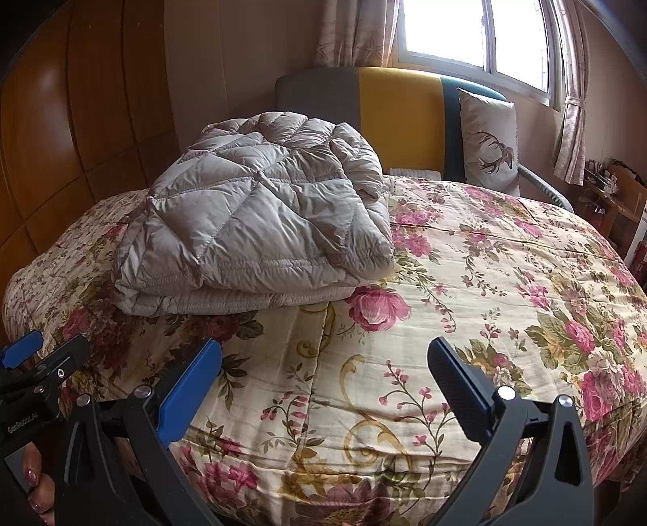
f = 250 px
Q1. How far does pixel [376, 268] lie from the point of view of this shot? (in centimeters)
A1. 17.9 centimeters

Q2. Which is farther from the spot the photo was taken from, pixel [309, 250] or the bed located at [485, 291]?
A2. The bed located at [485, 291]

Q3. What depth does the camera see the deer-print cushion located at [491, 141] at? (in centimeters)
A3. 74.9 centimeters

